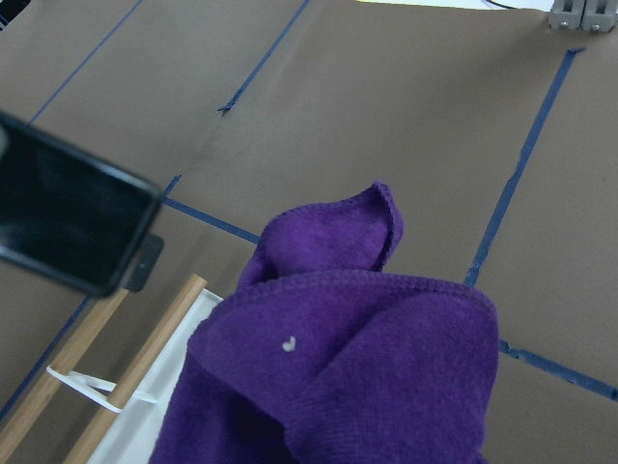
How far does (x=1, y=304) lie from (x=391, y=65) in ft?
1.994

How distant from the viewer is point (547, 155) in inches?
17.54

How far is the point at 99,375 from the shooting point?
49.1cm

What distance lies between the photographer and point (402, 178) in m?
0.488

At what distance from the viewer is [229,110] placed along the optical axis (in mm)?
640

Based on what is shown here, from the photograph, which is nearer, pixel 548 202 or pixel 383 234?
pixel 383 234

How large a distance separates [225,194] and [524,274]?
35.1cm

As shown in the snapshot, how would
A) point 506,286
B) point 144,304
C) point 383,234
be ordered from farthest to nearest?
point 144,304
point 506,286
point 383,234

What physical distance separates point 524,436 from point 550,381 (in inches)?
1.87

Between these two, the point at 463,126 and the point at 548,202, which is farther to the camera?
the point at 463,126

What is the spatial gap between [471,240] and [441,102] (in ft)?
0.601

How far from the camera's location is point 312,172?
1.755 feet

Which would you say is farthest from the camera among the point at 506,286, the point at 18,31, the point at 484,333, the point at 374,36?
the point at 18,31

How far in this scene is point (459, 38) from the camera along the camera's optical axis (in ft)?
1.847

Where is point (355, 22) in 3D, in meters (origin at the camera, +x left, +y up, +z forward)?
(-0.066, 0.300, 0.645)

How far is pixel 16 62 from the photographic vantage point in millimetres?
947

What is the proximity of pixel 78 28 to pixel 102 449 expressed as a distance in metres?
0.850

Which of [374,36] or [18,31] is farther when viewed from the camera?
[18,31]

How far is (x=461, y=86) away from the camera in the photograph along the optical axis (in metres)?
0.524

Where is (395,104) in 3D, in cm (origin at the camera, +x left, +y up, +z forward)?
(-10.4, 15.3, 54.4)

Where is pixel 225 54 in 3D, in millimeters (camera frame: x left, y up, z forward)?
(135, 280, 712)

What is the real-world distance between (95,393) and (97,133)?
0.500 meters

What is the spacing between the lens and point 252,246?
1.673 feet
